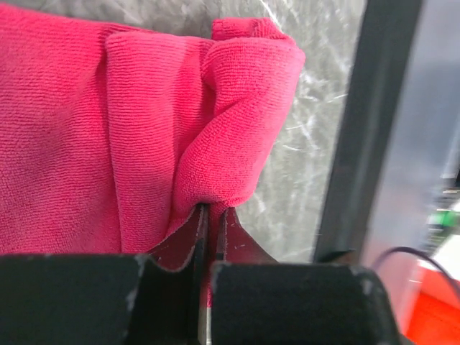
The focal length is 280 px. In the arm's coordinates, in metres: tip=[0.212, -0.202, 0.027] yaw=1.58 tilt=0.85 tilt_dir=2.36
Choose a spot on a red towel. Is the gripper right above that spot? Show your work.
Red towel: at (131, 126)
Going straight down, the gripper lands at: (191, 192)
Error right in the picture ≈ -0.042 m
Error up in the picture ≈ 0.046 m
Picture right, in the arm's axes = (cos(yaw), sin(yaw)) = (cos(1.58), sin(1.58)) = (-0.009, 1.000)
Picture up, in the arm's axes = (-sin(yaw), cos(yaw)) = (-1.000, -0.009)
Move = error right × picture right + error up × picture up = -0.042 × (-0.009, 1.000) + 0.046 × (-1.000, -0.009) = (-0.046, -0.042) m
Goal = tip + move = (0.212, -0.202) + (-0.046, -0.042) = (0.166, -0.244) m
Length of the move = √((-0.046)² + (-0.042)²) = 0.062 m
Lined up (within 0.02 m)? 0.062 ≥ 0.02, so no
